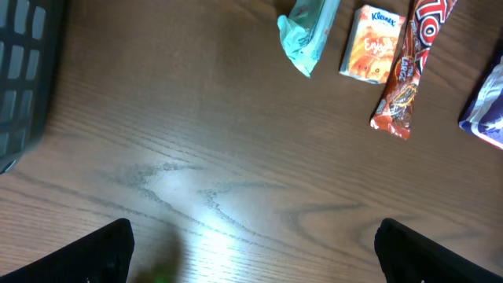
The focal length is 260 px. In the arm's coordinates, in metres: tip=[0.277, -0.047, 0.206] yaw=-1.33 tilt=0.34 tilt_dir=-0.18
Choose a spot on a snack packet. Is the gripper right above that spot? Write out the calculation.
Snack packet: pixel (304, 27)
Spot straight below the gripper: (226, 144)
Gap right in the image ≈ 0.076 m
Gap up in the image ≈ 0.125 m
Image right, in the arm's axes = (cos(yaw), sin(yaw)) = (cos(-1.33), sin(-1.33)) = (0.238, -0.971)
Image up, in the arm's axes = (-sin(yaw), cos(yaw)) = (0.971, 0.238)
Move = gap right · image right + gap up · image up = 0.076 · (0.238, -0.971) + 0.125 · (0.971, 0.238) = (0.139, -0.044) m
Target = tip + move = (0.277, -0.047) + (0.139, -0.044) = (0.416, -0.091) m
Distance to move = √(0.139² + (-0.044)²) = 0.146 m
Lined up (within 0.02 m)? 0.146 ≥ 0.02, so no
